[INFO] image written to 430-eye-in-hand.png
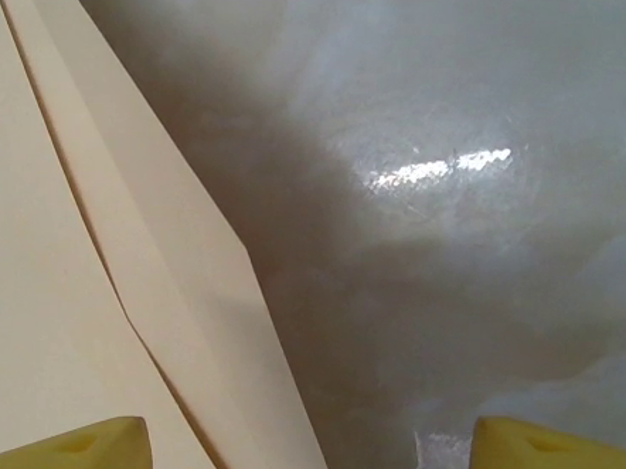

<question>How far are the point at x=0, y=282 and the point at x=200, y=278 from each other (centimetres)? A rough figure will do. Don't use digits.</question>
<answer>seven centimetres</answer>
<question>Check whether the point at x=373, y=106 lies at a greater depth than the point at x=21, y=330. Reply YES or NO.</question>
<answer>NO</answer>
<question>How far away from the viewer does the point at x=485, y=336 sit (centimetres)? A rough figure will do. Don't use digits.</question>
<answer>eleven centimetres</answer>
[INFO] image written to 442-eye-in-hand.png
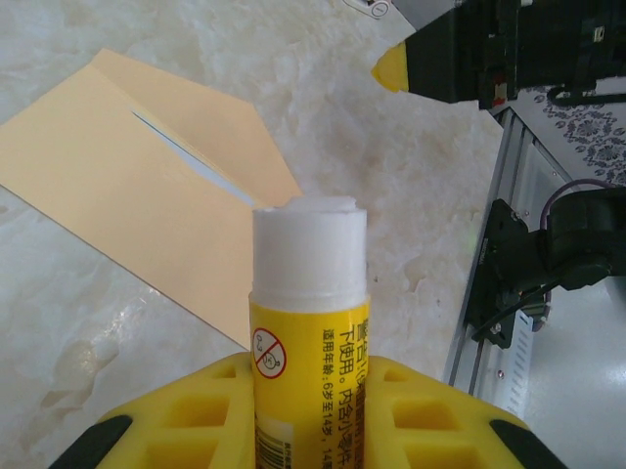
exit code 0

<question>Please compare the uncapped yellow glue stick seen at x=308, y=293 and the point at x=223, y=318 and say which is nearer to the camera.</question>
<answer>the uncapped yellow glue stick seen at x=308, y=293</answer>
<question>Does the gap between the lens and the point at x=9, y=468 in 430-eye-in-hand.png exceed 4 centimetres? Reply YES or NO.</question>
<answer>YES</answer>
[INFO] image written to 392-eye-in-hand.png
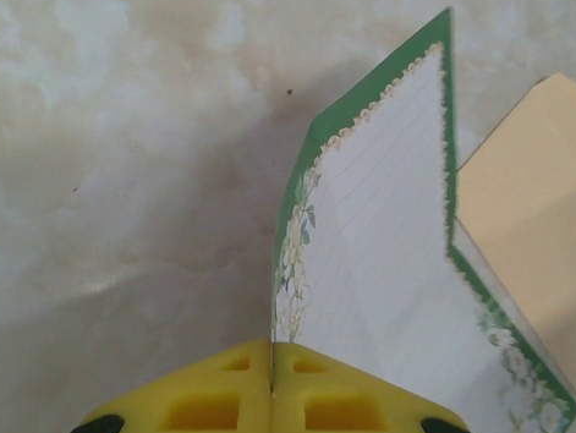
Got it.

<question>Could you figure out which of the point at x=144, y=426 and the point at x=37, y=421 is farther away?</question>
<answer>the point at x=37, y=421</answer>
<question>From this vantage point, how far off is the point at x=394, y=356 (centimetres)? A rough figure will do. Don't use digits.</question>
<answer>twenty-two centimetres</answer>
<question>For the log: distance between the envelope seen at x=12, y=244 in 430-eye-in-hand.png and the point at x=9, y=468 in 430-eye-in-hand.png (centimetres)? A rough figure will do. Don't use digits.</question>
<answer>ten centimetres</answer>
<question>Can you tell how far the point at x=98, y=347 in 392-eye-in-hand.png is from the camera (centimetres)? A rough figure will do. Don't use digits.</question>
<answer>seventeen centimetres</answer>
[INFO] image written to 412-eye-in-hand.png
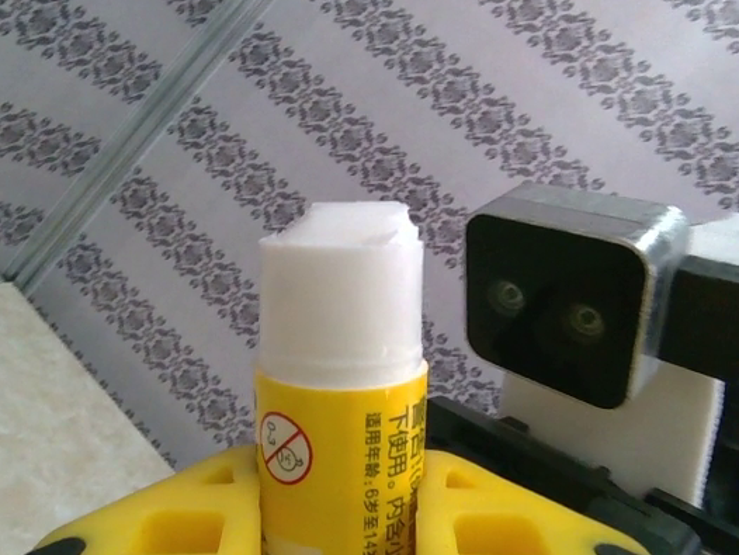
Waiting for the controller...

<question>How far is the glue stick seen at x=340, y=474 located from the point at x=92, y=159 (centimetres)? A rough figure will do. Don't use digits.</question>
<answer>eighty-two centimetres</answer>
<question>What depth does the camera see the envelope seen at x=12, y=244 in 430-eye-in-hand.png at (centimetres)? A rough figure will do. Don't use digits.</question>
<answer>sixteen centimetres</answer>
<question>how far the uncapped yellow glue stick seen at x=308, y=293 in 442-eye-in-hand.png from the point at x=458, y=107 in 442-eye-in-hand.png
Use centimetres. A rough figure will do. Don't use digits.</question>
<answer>fifty-seven centimetres</answer>
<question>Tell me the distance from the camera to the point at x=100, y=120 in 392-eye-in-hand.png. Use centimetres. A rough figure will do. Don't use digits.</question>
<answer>eighteen centimetres</answer>
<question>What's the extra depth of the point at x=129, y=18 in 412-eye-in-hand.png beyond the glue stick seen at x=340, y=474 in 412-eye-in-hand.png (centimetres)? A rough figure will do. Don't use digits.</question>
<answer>fifty-six centimetres</answer>
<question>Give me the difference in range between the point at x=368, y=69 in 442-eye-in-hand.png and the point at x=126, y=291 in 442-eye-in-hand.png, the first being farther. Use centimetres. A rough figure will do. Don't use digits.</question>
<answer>twenty-one centimetres</answer>
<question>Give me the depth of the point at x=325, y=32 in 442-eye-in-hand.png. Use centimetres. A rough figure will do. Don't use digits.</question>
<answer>forty-five centimetres</answer>
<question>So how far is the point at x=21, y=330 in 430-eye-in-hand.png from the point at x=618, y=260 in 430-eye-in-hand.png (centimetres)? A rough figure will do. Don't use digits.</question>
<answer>sixteen centimetres</answer>
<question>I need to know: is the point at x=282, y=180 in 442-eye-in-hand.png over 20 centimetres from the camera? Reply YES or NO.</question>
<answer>YES</answer>
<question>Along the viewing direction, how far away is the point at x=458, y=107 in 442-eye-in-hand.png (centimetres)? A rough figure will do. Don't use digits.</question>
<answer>fifty-five centimetres</answer>
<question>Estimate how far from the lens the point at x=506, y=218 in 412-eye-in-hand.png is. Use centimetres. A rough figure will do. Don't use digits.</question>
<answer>twelve centimetres</answer>
